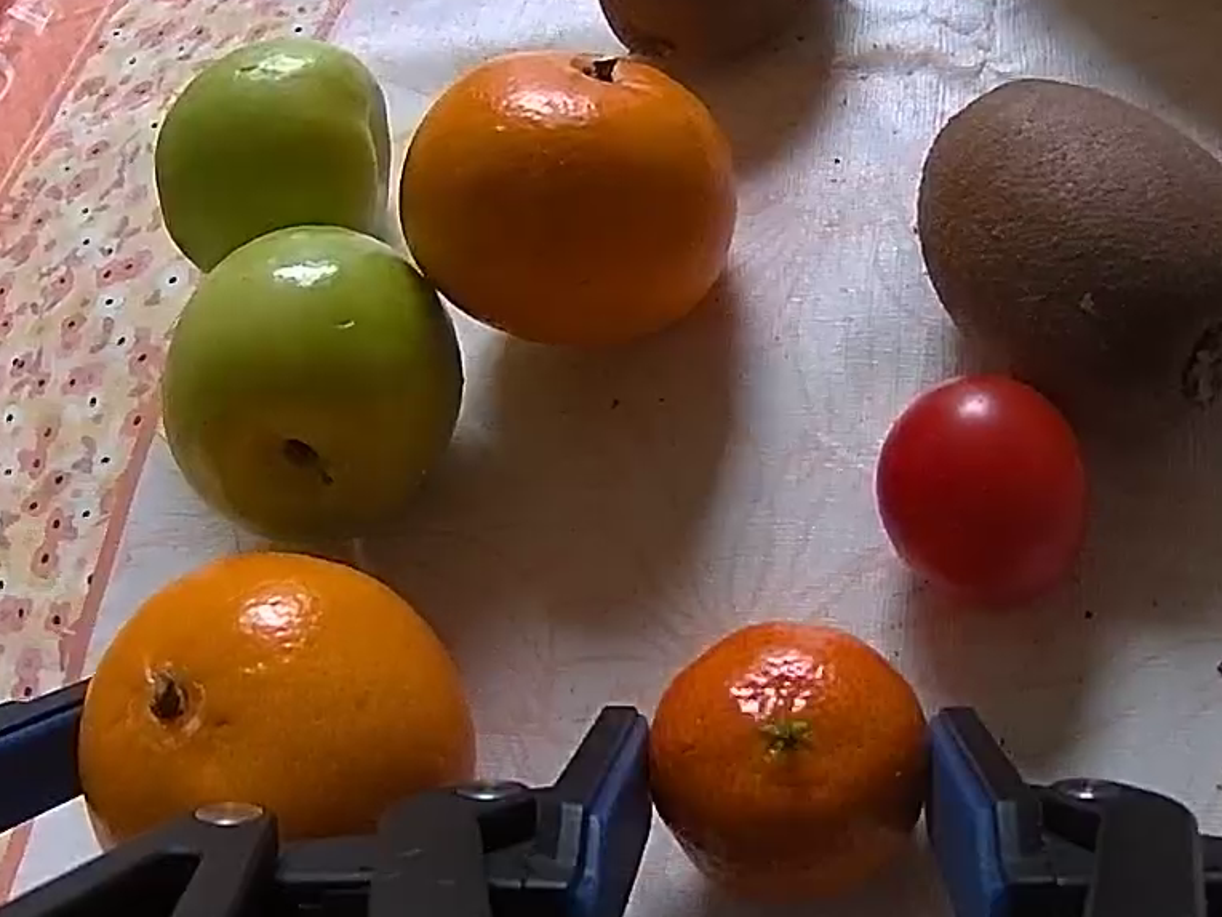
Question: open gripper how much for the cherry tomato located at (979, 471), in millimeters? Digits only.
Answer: 29

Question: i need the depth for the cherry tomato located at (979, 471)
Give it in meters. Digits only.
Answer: 0.161

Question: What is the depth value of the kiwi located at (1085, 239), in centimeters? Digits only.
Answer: 16.5

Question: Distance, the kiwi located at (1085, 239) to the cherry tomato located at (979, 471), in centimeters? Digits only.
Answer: 3.7

